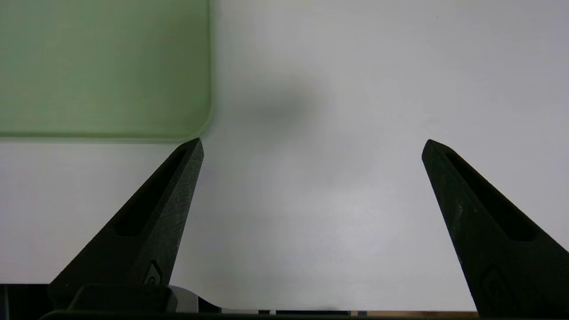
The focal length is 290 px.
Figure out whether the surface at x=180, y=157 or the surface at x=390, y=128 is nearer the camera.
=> the surface at x=180, y=157
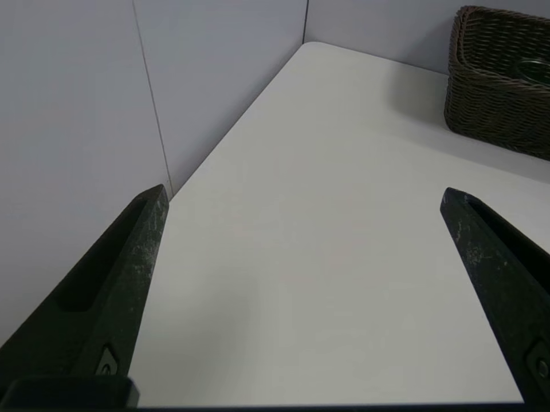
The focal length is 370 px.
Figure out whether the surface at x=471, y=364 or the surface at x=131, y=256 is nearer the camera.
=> the surface at x=131, y=256
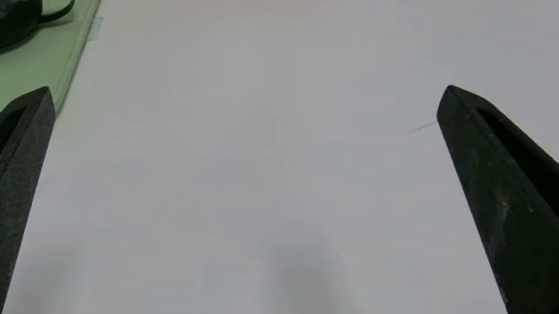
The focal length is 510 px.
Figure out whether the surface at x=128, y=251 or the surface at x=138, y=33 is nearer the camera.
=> the surface at x=128, y=251
